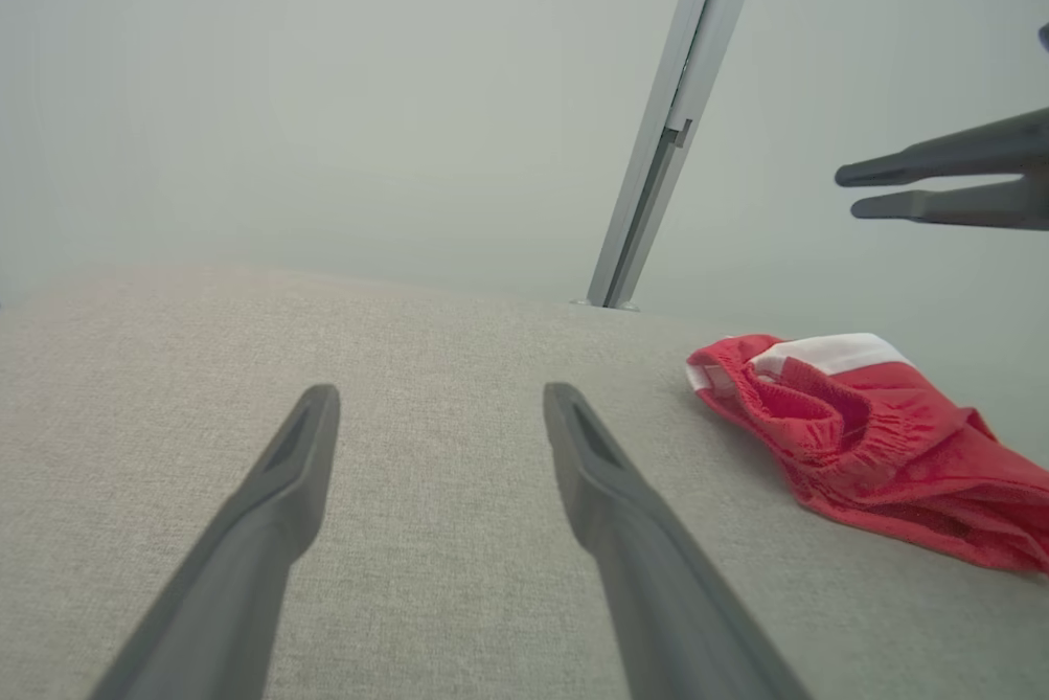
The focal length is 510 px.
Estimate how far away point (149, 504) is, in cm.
21.4
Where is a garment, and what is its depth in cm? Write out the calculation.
Position in the image: (889, 455)
Edge pixels: (849, 524), (945, 396)
Apparent span = √((945 - 849)² + (524 - 396)²) = 160 px
Real span ≈ 7.7 cm
Distance from the camera = focal length · real span / apparent span = 510 · 7.7 / 160 = 24.5 cm
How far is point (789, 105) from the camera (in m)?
0.641
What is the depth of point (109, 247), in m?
0.776
